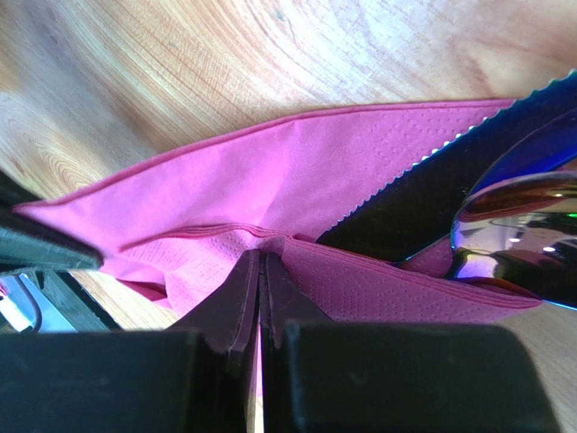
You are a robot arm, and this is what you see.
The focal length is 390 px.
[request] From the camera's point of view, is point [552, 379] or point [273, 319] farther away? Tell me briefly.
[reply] Probably point [552, 379].
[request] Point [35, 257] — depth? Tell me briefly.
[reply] Roughly 15.2 cm.
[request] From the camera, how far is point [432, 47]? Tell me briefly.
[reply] Estimated at 8.0 cm.
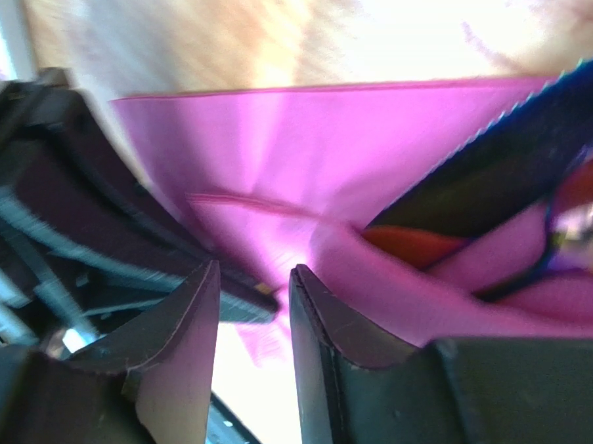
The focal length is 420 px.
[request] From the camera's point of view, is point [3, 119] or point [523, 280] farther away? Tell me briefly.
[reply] Probably point [3, 119].
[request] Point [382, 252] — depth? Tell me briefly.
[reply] Roughly 12.8 cm.
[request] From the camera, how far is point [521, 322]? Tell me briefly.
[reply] Estimated at 10.0 cm.
